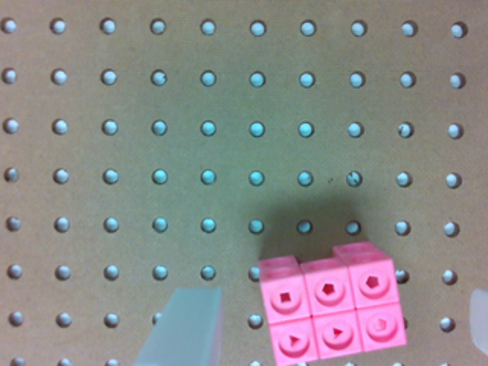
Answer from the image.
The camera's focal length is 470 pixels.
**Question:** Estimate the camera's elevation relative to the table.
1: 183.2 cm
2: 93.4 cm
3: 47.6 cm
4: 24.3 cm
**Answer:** 4

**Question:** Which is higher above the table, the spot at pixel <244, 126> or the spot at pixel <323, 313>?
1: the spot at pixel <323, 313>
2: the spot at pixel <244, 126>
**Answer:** 1

